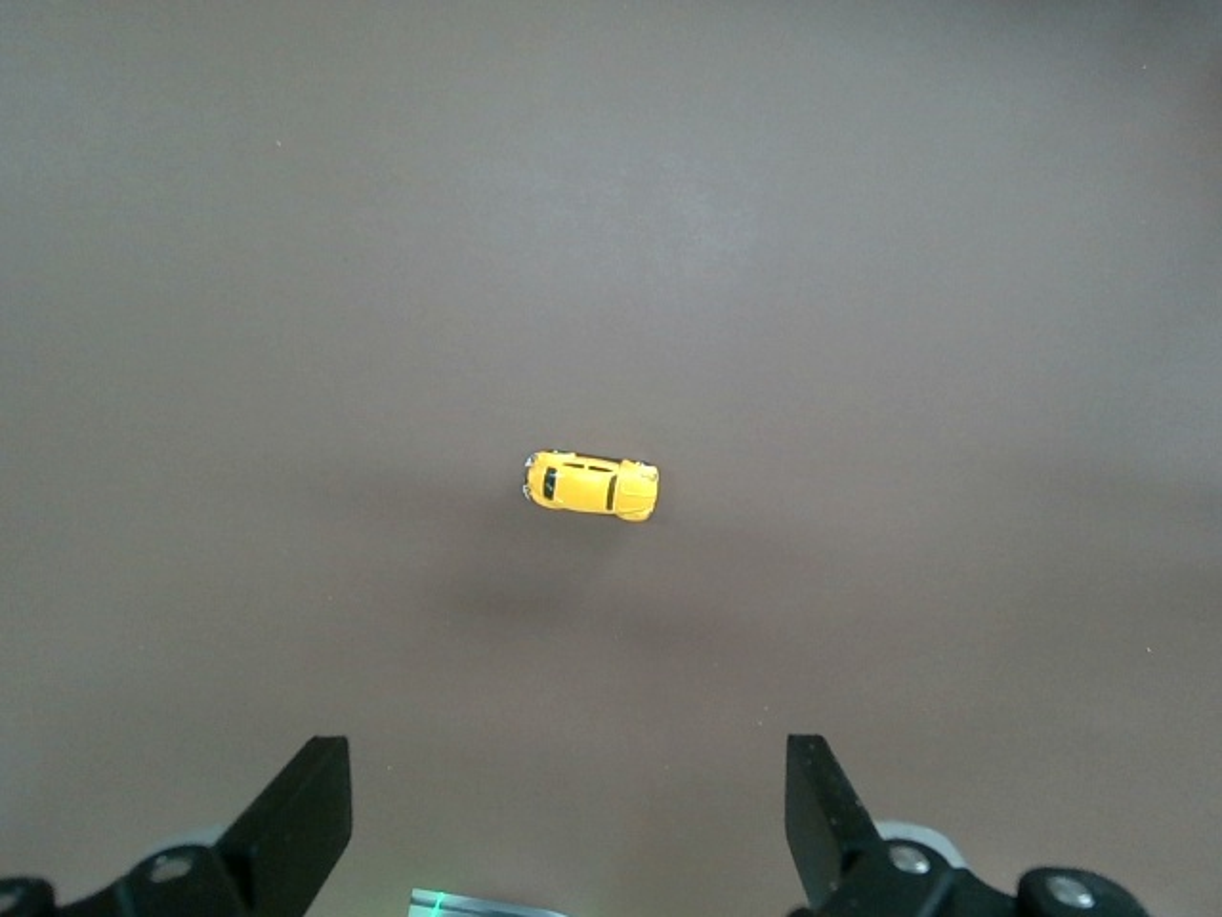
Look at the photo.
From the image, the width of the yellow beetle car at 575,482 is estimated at 4 cm.
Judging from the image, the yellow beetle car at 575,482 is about 11 cm long.
